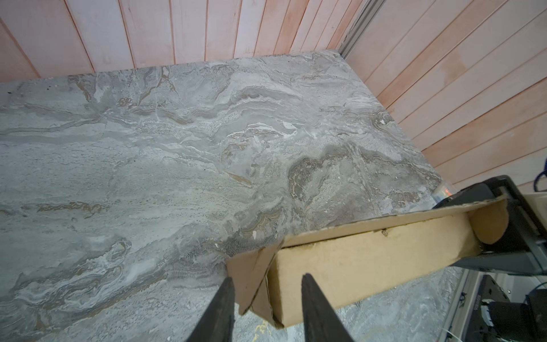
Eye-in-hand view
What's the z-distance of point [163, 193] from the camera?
29.4 centimeters.
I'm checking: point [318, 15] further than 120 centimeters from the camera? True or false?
False.
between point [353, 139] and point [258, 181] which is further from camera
Point [353, 139].
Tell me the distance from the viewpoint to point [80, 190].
25.9 centimeters.
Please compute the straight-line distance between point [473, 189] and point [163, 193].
41.3 centimeters.
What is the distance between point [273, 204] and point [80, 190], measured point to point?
28.2 centimeters.
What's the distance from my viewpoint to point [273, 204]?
35.3 centimeters.
